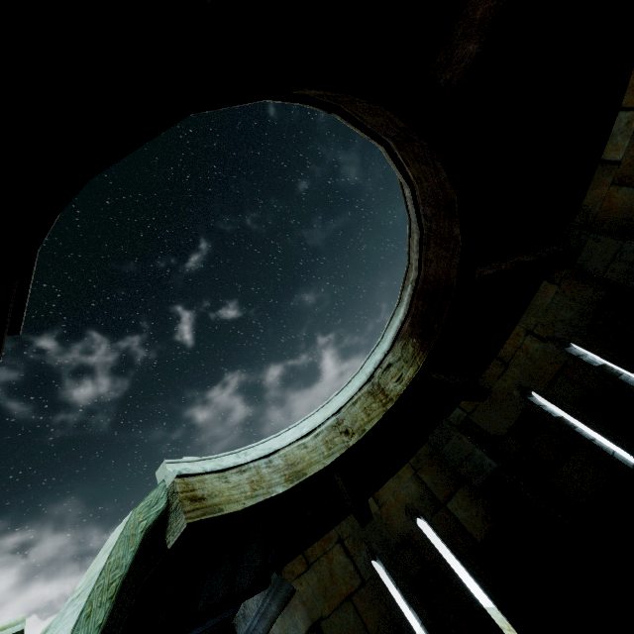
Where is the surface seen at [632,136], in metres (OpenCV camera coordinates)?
(3.49, -2.00, 3.51)

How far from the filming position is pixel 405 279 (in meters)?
3.46

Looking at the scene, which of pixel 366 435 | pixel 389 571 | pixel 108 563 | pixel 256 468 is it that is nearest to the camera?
pixel 108 563

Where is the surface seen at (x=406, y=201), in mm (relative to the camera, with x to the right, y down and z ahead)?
(814, -1047, 2877)

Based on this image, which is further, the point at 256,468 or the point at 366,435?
the point at 366,435

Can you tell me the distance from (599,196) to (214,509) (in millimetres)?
5587

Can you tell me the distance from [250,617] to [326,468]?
156 inches

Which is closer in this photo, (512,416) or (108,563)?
(108,563)

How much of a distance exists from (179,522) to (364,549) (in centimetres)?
364

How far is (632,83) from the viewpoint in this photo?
10.8ft

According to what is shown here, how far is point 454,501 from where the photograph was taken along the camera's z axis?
5.02 m

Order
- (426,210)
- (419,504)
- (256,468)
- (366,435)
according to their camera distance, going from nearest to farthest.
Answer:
(426,210) → (256,468) → (366,435) → (419,504)

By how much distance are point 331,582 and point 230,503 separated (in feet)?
10.3

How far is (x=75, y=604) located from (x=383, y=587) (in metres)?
4.27

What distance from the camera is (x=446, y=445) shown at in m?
5.33

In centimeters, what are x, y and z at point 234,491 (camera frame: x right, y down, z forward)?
(-76, 160, 290)

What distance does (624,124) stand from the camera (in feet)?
11.5

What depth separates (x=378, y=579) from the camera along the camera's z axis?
15.3 feet

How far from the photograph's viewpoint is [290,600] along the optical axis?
185 inches

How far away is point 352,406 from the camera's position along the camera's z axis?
11.9 feet

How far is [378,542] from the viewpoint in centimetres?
499

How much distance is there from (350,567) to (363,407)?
305 cm

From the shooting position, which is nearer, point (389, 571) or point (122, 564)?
point (122, 564)
